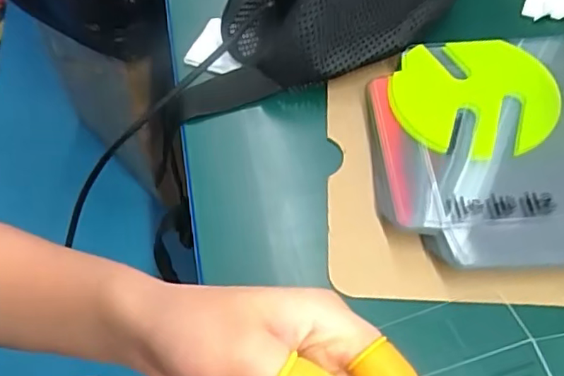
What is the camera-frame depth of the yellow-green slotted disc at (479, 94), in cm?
34.4
